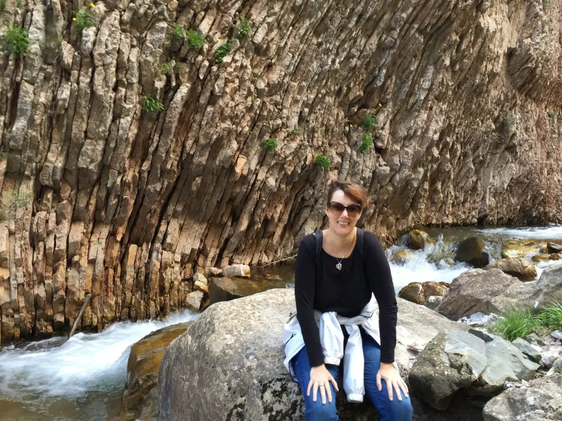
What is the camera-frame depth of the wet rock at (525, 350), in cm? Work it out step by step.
Edges: (513, 340), (541, 361)
Actual size across the view ≈ 34.4 cm
Apparent size = √((541 − 513)² + (361 − 340)²) = 35 px
Focal length ≈ 390 px
Depth = focal length × actual size ÷ apparent size = 390 × 34.4 ÷ 35 = 383.3 cm
